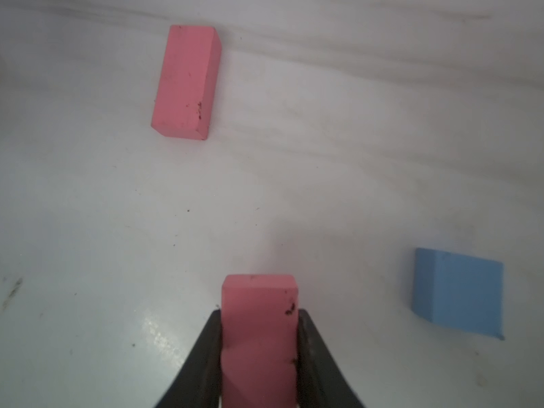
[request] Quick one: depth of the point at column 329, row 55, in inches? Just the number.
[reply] 5.5
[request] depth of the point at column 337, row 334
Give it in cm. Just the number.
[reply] 12.3
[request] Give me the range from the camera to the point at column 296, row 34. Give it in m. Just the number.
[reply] 0.141
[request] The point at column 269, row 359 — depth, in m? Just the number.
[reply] 0.080
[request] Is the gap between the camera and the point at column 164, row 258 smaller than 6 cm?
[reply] no
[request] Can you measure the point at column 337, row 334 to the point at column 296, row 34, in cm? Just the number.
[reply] 16.5
